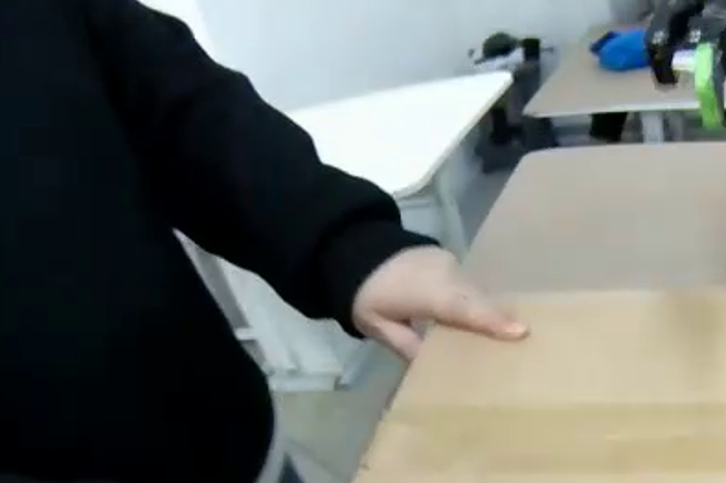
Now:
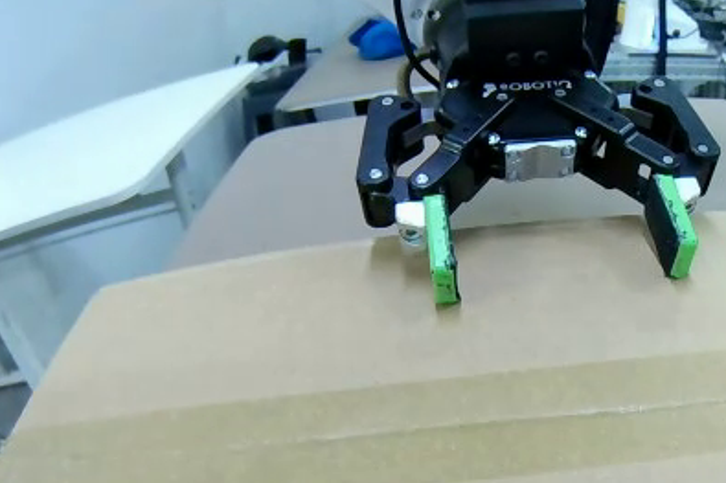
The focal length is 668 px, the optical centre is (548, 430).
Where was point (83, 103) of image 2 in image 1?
[324, 88]
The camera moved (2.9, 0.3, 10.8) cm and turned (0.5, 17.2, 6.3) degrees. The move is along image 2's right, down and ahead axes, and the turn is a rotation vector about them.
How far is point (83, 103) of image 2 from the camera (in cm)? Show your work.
Match in image 1: (324, 88)
Lens distortion: too large to triangulate
Depth by eye: about 157.5 cm
